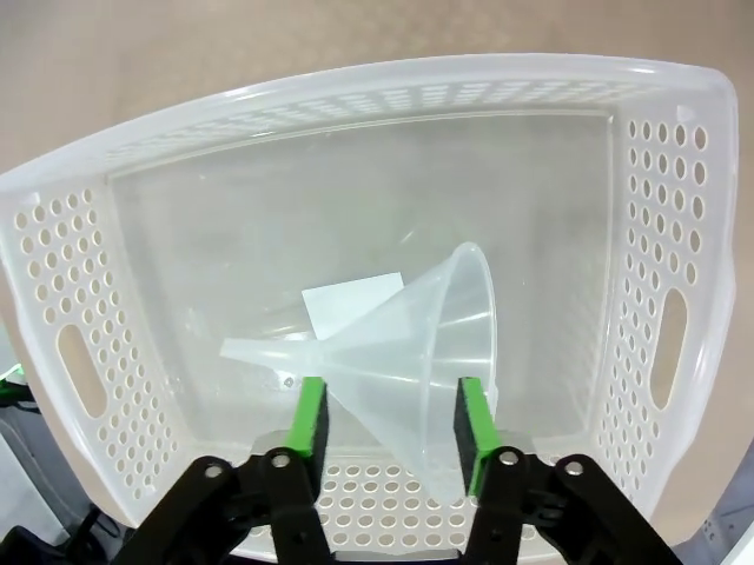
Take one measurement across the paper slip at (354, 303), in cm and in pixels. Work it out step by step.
Actual size ~ 4.9 cm
Edges: (309, 316), (401, 290)
Apparent size = sqrt((401 - 309)**2 + (316 - 290)**2) = 96 px
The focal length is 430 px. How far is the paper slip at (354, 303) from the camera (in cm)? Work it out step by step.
Distance from the camera = focal length * actual size / apparent size = 430 * 4.9 / 96 = 21.9 cm
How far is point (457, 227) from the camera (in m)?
0.193
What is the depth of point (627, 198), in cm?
17.2
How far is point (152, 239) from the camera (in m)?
0.211
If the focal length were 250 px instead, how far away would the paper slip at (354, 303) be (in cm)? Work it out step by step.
Distance from the camera = focal length * actual size / apparent size = 250 * 4.9 / 96 = 12.8 cm
